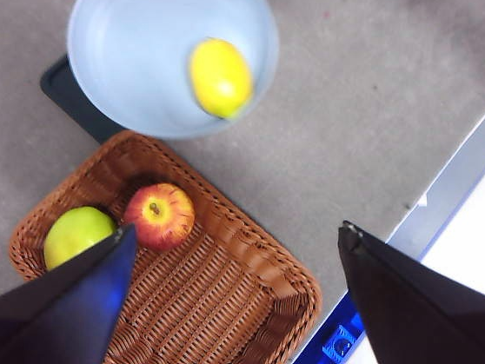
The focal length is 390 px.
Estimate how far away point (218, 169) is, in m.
0.504
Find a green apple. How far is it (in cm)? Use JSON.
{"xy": [82, 227], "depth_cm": 40.5}
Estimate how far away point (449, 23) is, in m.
0.563
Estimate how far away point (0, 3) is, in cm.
62.0
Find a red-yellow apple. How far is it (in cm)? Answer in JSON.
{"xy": [159, 209], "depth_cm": 40.7}
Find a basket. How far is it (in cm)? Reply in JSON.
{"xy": [225, 298], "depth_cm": 44.1}
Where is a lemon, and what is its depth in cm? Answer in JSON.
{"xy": [219, 70], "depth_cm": 33.3}
